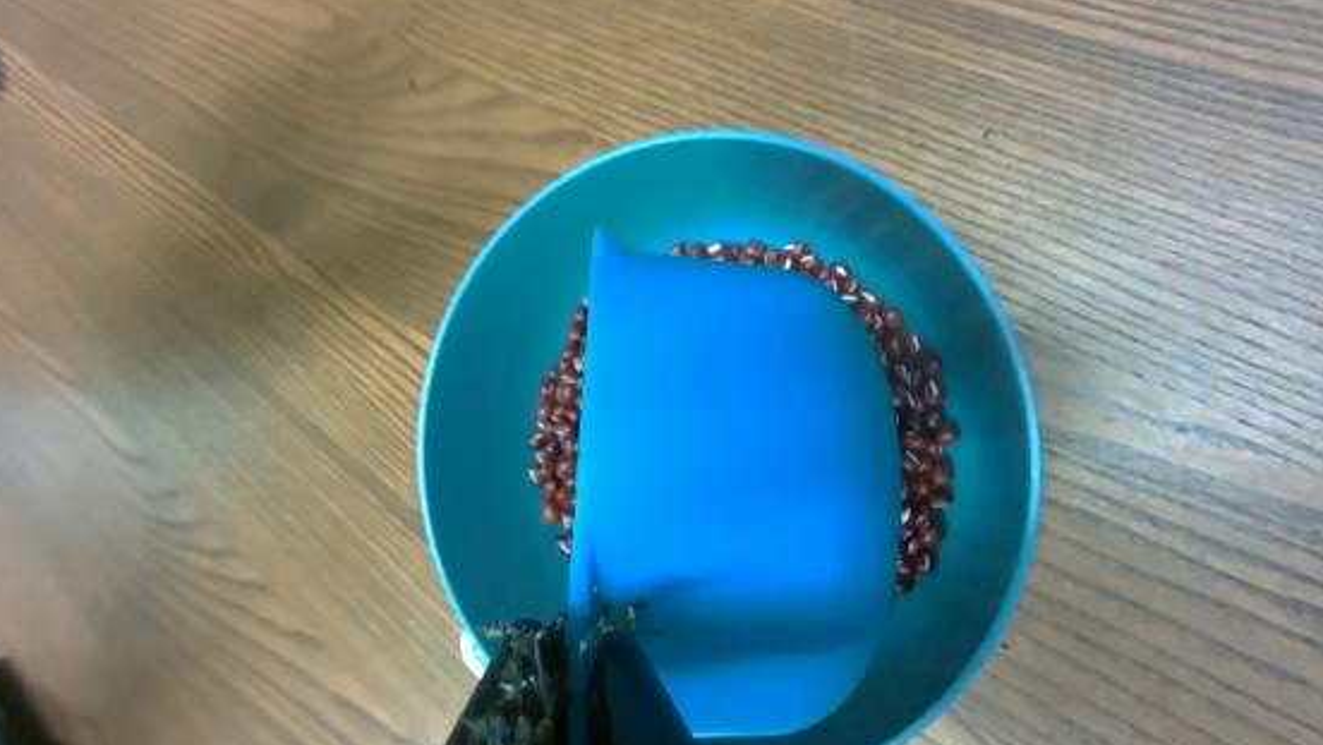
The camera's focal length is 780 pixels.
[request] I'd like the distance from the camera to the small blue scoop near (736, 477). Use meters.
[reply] 0.100
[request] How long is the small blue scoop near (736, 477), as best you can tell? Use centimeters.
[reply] 6.9
